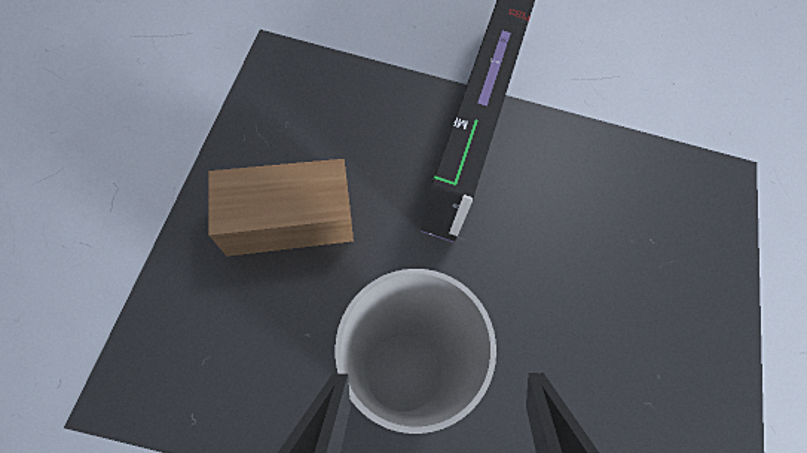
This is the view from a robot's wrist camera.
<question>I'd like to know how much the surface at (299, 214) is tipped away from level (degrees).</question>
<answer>0</answer>
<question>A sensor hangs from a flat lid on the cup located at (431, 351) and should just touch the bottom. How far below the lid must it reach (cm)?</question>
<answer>9.3</answer>
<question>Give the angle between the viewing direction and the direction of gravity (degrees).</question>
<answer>22</answer>
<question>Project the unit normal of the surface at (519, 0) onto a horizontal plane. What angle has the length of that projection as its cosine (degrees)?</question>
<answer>90</answer>
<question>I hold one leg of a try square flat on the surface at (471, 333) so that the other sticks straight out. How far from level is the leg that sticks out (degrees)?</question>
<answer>4</answer>
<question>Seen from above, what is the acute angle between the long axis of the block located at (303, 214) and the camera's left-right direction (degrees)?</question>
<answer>8</answer>
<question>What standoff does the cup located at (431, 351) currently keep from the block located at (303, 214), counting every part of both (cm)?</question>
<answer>5.5</answer>
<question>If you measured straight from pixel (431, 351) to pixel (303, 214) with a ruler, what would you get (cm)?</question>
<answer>10.2</answer>
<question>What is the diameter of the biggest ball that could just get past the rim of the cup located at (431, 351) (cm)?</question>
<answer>5.6</answer>
